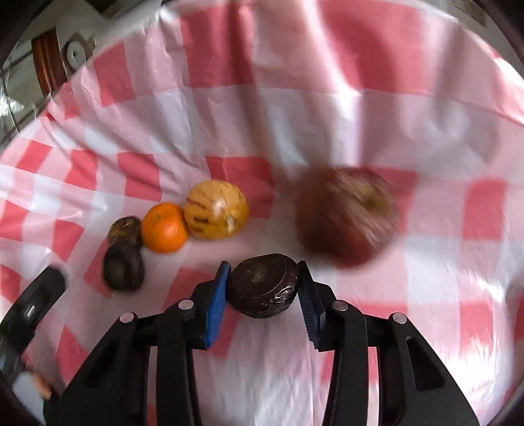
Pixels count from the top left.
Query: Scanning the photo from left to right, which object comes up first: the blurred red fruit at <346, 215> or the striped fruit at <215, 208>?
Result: the striped fruit
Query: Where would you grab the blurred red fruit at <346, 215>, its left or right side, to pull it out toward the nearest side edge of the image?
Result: right
